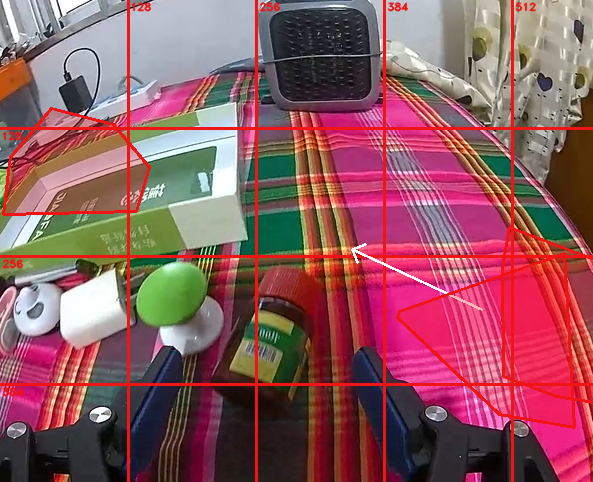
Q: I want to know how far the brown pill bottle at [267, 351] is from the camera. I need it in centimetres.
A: 9.9 cm.
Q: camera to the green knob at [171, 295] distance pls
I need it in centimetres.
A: 12.0 cm.
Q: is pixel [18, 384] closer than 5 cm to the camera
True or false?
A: False.
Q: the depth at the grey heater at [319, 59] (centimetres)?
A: 26.3 cm.
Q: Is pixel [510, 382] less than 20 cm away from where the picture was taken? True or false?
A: True.
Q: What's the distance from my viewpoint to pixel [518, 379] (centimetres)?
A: 10.7 cm.
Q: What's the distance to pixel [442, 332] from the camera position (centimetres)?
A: 13.0 cm.
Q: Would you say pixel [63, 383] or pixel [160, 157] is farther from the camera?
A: Pixel [160, 157].
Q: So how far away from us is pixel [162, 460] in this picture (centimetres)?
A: 9.4 cm.
